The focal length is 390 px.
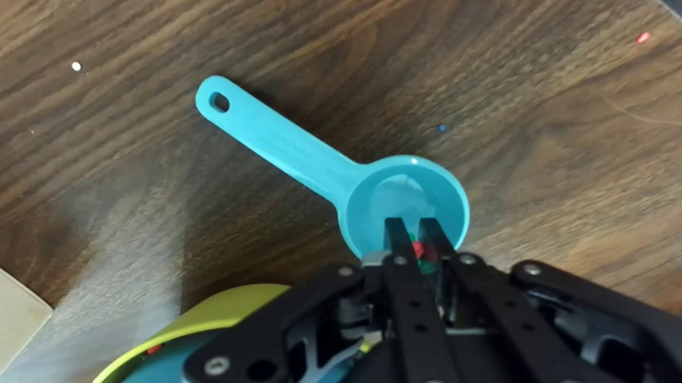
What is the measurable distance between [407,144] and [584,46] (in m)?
0.098

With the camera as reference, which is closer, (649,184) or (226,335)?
(226,335)

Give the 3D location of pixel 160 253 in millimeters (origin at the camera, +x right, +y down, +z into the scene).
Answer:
(-106, 34, 227)

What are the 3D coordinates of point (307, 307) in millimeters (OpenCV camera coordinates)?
(-10, 30, 102)

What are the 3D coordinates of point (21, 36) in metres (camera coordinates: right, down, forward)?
(-0.142, -0.070, 0.172)

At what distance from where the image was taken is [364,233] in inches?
7.75

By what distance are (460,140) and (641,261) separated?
15.8 cm

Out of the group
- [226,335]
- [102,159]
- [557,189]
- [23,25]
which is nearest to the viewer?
[226,335]

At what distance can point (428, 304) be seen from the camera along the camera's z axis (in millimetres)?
97

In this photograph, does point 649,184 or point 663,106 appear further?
point 649,184

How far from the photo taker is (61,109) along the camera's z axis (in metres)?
0.187

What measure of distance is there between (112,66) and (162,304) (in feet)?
0.466

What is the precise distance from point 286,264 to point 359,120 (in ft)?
0.321

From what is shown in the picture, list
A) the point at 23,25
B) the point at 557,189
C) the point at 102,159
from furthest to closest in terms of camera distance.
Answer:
1. the point at 557,189
2. the point at 102,159
3. the point at 23,25

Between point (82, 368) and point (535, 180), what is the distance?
1.025 feet

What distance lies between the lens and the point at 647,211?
0.239m

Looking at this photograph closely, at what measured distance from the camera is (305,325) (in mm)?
97

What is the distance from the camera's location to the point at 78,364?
0.259 metres

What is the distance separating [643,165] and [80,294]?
340 mm

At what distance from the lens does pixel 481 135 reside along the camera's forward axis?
209 mm

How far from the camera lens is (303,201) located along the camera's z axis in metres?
0.218

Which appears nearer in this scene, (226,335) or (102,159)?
(226,335)

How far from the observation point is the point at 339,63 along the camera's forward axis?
18.7 cm
